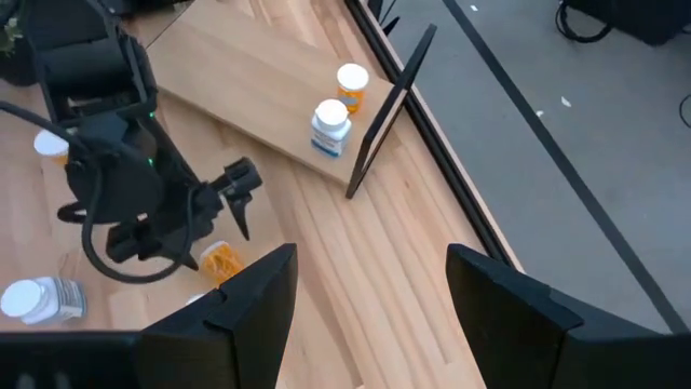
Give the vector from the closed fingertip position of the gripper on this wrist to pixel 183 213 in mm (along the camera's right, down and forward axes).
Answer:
(-161, -2, 223)

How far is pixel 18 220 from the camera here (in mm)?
489

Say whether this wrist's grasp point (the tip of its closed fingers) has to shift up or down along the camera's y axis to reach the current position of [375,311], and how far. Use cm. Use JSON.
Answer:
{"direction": "down", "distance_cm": 14.4}

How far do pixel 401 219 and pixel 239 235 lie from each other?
244 mm

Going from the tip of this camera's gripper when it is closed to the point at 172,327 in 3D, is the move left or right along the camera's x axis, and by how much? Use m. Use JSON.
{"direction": "left", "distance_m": 0.039}

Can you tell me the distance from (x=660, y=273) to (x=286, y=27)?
1.79m

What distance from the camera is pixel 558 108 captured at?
175.1cm

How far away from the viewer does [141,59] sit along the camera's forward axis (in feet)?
1.03

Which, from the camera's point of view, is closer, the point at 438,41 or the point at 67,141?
the point at 67,141

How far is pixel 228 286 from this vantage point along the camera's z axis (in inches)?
2.95

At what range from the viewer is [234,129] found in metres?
0.57

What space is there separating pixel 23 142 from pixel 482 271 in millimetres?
694

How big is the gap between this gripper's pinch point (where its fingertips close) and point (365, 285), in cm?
40.8

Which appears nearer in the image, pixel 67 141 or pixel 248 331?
pixel 248 331

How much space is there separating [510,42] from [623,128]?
715 mm

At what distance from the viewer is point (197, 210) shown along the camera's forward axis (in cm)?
33.7

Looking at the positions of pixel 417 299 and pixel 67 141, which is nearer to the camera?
pixel 67 141

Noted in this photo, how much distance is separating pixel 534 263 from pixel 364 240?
1.22 meters

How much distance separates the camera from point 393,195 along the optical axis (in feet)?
1.83

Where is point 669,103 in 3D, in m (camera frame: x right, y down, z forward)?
(1.721, -0.485, 1.824)

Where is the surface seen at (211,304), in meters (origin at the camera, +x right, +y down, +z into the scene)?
(-0.025, 0.021, 0.067)

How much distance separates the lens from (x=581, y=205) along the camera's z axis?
156.2cm

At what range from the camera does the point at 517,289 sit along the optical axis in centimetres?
7.4

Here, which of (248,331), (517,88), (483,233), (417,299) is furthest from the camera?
(517,88)

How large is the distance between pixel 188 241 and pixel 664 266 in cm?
193.7

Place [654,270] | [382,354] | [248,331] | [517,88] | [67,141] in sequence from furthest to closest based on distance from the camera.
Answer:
[517,88], [654,270], [382,354], [67,141], [248,331]

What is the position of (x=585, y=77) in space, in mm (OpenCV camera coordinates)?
(1291, -626, 1839)
